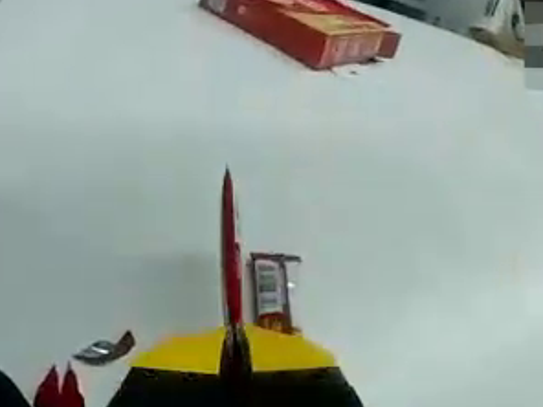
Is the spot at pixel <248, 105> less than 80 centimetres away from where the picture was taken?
Yes
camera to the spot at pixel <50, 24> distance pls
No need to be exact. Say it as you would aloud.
Thirty-seven centimetres
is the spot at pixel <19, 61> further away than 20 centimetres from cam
Yes
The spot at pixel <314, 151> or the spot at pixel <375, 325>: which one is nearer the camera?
The spot at pixel <375, 325>
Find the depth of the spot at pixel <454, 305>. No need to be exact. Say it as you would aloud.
Twenty-two centimetres
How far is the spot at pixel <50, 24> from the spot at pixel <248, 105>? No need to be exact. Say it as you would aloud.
Twenty-eight centimetres
